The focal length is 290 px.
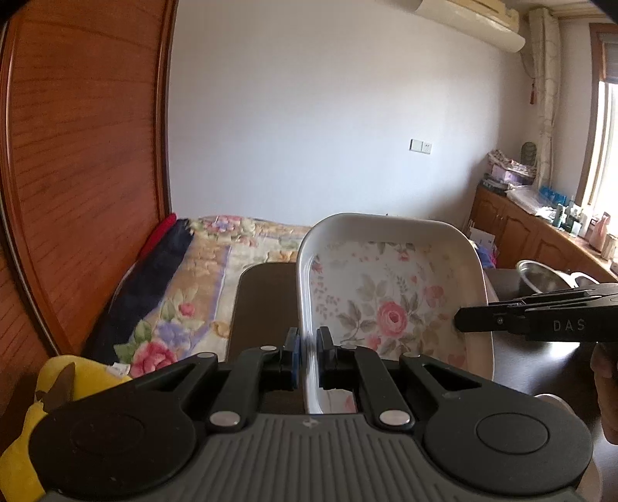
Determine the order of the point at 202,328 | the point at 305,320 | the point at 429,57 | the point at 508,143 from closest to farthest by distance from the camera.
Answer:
the point at 305,320, the point at 202,328, the point at 429,57, the point at 508,143

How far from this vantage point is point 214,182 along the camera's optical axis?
77.45 inches

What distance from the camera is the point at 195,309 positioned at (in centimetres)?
70.6

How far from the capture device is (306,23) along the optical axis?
55.58 inches

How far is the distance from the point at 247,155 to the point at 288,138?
311 mm

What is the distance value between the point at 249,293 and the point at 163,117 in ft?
2.97

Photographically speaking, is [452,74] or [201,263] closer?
[201,263]

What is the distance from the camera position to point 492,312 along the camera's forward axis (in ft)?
0.55

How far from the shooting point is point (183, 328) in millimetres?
639

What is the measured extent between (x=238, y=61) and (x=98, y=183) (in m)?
1.55

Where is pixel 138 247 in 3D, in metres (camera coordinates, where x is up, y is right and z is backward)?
(0.077, -0.578, -0.839)

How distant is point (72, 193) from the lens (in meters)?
0.46

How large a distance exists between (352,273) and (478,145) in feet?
7.51

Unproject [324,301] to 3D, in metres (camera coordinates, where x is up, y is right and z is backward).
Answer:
(-0.018, 0.007, -0.173)

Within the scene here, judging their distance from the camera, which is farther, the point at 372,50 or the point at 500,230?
the point at 500,230

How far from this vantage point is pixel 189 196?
2.01 metres

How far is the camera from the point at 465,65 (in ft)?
4.96

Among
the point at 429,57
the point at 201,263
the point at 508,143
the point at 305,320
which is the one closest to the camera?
the point at 305,320

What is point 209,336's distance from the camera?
0.64m

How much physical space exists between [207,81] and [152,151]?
3.827 feet

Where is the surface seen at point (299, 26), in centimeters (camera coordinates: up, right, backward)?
(163.9, -8.3, -142.3)

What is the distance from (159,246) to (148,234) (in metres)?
0.09
